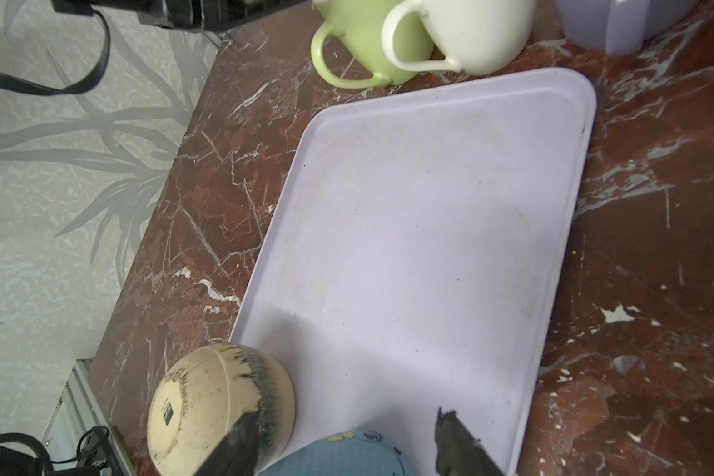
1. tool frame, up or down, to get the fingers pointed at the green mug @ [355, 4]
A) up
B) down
A
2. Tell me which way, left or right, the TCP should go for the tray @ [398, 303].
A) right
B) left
A
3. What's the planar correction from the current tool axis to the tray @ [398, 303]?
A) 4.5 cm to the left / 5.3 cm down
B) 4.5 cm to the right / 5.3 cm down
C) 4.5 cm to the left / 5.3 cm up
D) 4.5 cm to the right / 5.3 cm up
B
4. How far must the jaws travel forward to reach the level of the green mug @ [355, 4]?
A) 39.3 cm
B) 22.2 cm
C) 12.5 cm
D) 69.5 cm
B
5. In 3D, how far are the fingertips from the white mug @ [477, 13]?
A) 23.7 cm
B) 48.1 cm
A
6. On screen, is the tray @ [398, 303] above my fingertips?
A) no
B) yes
B
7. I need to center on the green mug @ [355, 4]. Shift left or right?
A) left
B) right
B
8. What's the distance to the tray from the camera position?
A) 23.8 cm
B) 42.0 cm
A
